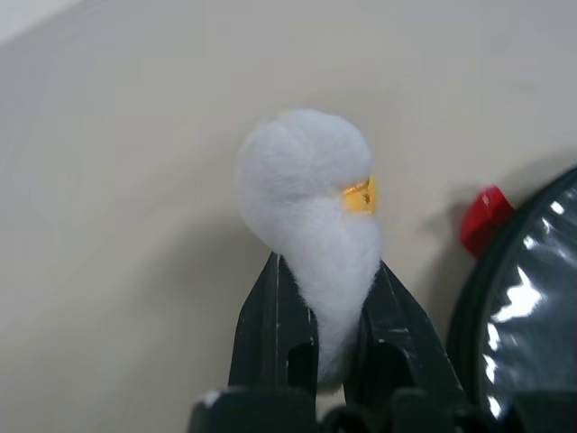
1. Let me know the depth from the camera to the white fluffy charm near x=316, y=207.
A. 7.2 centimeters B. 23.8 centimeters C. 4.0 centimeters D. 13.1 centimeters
A
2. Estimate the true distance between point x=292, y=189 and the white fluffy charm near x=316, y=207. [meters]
0.007 meters.
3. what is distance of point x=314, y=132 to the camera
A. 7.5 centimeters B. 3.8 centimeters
A
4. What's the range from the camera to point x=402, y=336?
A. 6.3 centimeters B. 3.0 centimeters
A
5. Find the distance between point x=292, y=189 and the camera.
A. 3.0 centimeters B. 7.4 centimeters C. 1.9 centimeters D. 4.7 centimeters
B
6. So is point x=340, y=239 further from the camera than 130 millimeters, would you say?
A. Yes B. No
B
